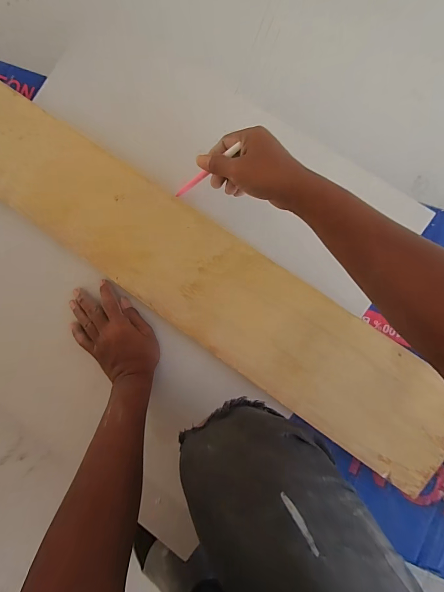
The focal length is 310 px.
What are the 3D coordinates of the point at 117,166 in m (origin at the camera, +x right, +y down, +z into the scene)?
(-0.157, -0.195, 0.422)

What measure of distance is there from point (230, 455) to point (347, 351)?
0.227 metres

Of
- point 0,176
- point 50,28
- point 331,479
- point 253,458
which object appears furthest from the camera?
point 50,28

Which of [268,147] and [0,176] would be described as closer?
[268,147]

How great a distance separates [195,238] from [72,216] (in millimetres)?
185

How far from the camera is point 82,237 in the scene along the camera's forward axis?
0.418 m

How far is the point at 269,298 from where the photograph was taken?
43.6 centimetres

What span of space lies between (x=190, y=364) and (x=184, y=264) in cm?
17.2

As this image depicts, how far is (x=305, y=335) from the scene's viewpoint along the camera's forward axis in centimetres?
44.4

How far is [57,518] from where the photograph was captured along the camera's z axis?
0.902 ft

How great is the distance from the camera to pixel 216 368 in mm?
513

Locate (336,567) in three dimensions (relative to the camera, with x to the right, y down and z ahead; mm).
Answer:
(88, 219, 296)

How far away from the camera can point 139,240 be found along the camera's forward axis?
43.0 centimetres

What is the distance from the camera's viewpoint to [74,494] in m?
0.293

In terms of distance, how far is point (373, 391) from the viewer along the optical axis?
0.453 m

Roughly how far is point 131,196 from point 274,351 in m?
0.297

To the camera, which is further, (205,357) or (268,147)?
(205,357)

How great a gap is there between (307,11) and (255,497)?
783 millimetres

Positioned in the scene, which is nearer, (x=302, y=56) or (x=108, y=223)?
(x=108, y=223)

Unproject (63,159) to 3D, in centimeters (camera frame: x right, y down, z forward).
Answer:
(-23.6, -20.3, 40.4)

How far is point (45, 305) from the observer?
62.2 centimetres

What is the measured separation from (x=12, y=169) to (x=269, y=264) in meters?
0.400

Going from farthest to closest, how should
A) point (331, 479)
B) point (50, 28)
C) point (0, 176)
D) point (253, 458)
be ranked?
point (50, 28) → point (0, 176) → point (331, 479) → point (253, 458)
